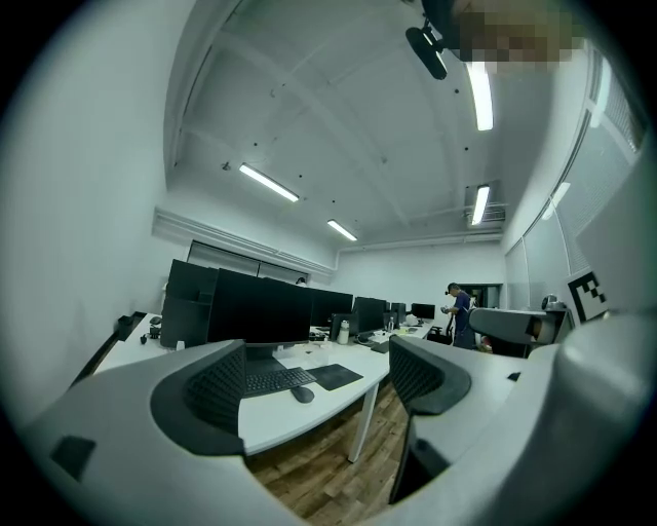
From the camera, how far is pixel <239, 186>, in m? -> 3.093 metres
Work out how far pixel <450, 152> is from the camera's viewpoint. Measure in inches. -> 75.0 inches
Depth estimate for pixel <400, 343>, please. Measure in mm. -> 73 millimetres
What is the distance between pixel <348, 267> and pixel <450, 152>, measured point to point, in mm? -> 4189 millimetres
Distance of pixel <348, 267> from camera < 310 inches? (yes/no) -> yes
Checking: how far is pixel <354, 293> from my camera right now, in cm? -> 490.2 centimetres
